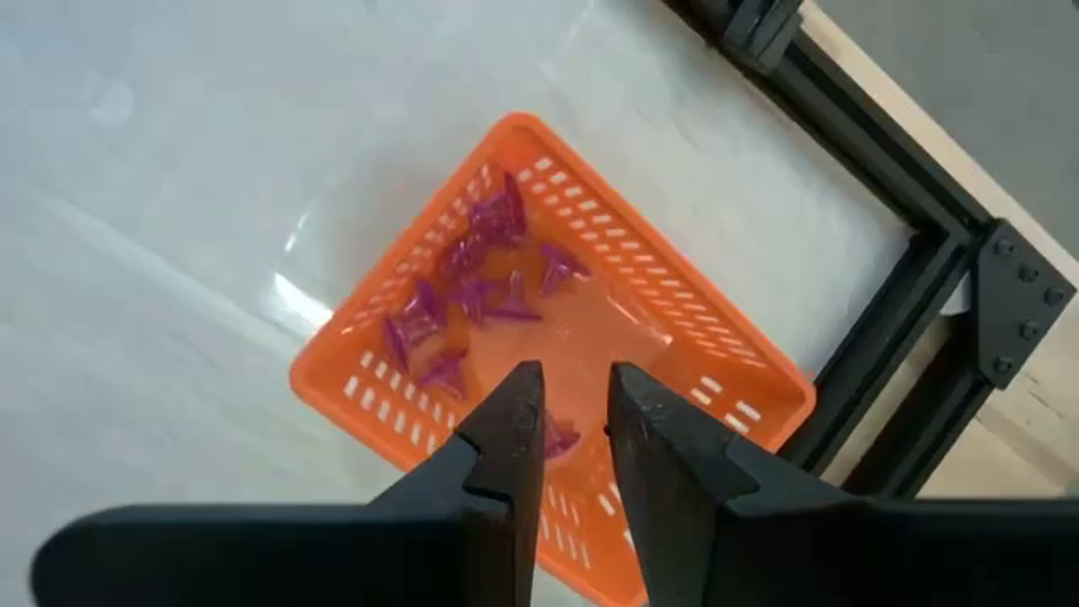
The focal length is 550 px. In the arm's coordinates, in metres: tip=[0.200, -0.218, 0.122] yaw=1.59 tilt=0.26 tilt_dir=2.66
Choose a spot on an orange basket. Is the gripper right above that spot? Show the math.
Orange basket: pixel (540, 339)
Where the gripper would land: (522, 307)
Gap right in the picture ~ 0.008 m
Gap up in the picture ~ -0.014 m
Picture right, in the arm's axes = (cos(yaw), sin(yaw)) = (cos(1.59), sin(1.59)) = (-0.019, 1.000)
Picture up, in the arm's axes = (-sin(yaw), cos(yaw)) = (-1.000, -0.019)
Move = gap right * picture right + gap up * picture up = 0.008 * (-0.019, 1.000) + (-0.014) * (-1.000, -0.019) = (0.014, 0.008) m
Target = tip + move = (0.200, -0.218) + (0.014, 0.008) = (0.214, -0.210) m
Distance to move = sqrt(0.014**2 + 0.008**2) = 0.016 m
Lined up (within 0.02 m)? 0.016 < 0.02, so yes
